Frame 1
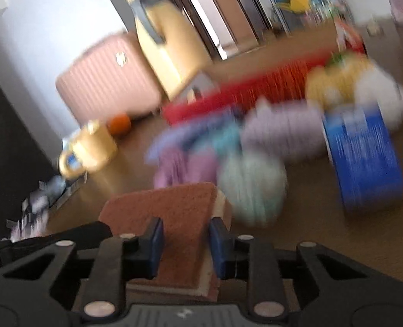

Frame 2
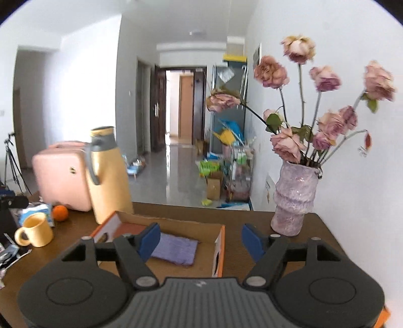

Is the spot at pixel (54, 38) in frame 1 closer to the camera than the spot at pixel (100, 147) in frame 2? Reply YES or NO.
NO
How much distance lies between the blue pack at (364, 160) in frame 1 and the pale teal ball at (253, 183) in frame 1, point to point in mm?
~99 mm
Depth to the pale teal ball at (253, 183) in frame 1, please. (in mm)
~253 mm
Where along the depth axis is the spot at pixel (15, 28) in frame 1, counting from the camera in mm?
~2905 mm
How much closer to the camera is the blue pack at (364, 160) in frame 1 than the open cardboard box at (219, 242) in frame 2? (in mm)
253 mm
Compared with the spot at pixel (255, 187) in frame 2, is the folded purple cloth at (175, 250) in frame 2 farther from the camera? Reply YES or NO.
NO
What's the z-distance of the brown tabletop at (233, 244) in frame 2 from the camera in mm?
~525 mm
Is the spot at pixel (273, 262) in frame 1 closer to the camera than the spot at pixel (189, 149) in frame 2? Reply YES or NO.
YES
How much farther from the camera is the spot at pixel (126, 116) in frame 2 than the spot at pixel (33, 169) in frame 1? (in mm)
2278 mm
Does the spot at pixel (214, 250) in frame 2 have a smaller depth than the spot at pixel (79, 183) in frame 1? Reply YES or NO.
YES
